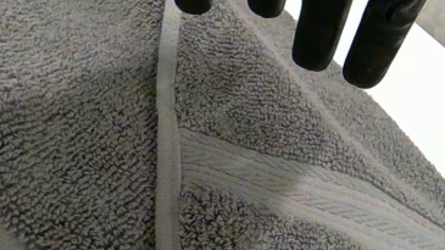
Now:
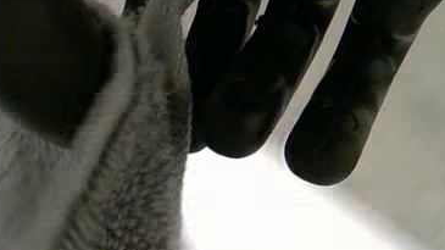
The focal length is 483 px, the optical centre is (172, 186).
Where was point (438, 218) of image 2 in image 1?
out of view
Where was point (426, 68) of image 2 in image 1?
out of view
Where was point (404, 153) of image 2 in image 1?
out of view
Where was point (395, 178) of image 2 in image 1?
out of view
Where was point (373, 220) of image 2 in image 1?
out of view
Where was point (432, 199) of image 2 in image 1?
out of view
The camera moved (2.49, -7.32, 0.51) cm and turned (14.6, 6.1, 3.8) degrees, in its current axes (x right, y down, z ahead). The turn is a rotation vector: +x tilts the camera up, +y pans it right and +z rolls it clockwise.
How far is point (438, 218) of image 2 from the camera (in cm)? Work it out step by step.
Match in image 1: out of view, so can't triangulate
Depth by eye ≈ 62.8 cm
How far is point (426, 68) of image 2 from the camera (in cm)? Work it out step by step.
Match in image 1: out of view, so can't triangulate
Depth by eye ≈ 59.5 cm
